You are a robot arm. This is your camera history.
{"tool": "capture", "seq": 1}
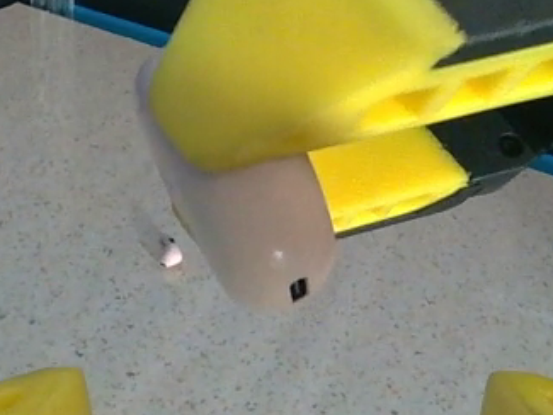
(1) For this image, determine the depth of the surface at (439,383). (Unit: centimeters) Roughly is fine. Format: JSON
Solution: {"result_cm": 39}
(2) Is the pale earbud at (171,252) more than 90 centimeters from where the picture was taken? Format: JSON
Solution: {"result": false}
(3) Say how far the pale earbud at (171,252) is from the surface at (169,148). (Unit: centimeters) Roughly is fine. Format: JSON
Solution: {"result_cm": 34}
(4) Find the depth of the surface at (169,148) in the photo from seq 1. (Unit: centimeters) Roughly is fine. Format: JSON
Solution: {"result_cm": 9}
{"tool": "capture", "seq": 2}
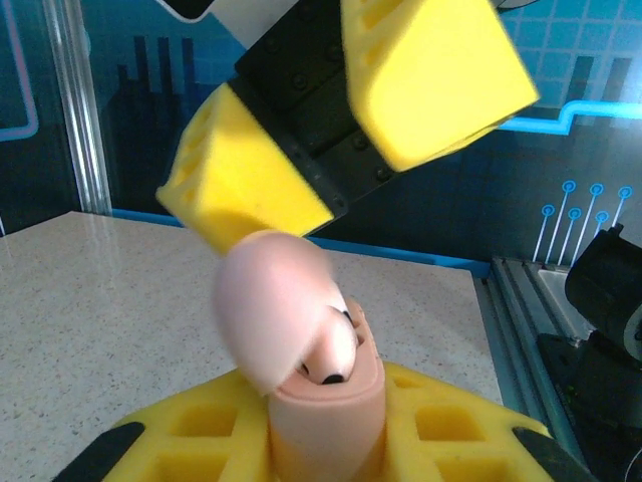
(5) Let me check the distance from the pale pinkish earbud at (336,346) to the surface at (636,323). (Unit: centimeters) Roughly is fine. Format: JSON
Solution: {"result_cm": 29}
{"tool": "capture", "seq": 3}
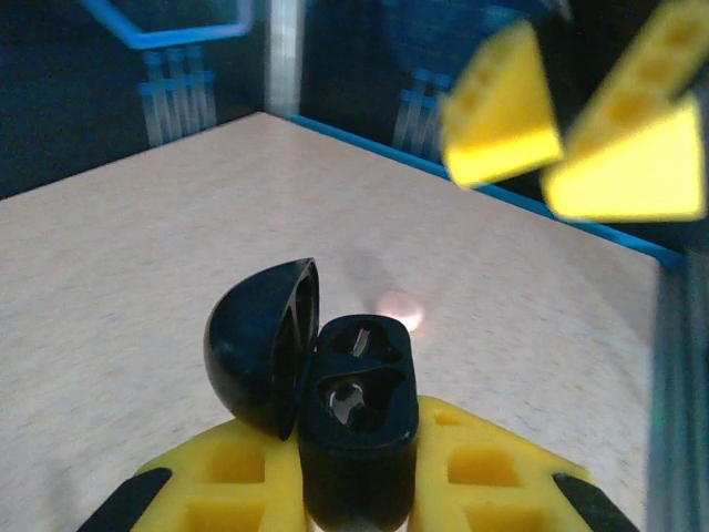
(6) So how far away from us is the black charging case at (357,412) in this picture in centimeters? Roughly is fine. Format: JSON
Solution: {"result_cm": 8}
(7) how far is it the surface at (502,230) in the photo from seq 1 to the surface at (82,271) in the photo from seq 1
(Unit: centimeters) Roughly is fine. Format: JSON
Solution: {"result_cm": 32}
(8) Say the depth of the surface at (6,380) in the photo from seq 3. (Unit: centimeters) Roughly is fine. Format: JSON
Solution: {"result_cm": 33}
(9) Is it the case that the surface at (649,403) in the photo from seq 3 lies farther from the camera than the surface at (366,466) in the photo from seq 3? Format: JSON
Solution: {"result": true}
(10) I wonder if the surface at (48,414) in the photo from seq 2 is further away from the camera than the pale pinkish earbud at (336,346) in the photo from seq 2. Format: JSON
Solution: {"result": true}
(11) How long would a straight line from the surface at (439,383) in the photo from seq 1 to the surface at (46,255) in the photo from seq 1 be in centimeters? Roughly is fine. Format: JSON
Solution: {"result_cm": 25}
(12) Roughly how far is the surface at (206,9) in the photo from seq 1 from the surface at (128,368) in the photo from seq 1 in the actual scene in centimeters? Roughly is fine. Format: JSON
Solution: {"result_cm": 31}
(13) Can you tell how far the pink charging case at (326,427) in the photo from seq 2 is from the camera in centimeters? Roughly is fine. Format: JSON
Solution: {"result_cm": 6}
